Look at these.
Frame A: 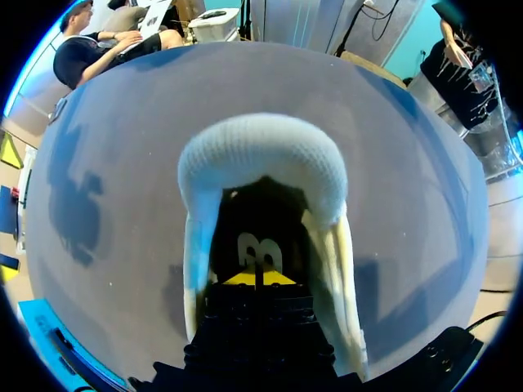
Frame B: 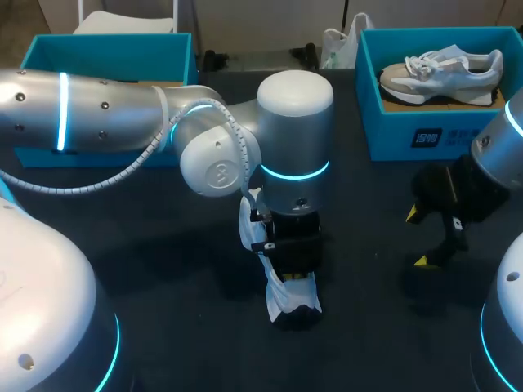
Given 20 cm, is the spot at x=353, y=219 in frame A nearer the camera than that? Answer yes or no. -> Yes.
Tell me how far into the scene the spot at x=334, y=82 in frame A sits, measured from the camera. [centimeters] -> Approximately 18.4 cm.
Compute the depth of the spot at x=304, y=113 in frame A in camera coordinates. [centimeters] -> Approximately 17.2 cm.
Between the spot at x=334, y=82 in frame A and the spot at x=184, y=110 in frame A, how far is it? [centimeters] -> Approximately 20.3 cm.
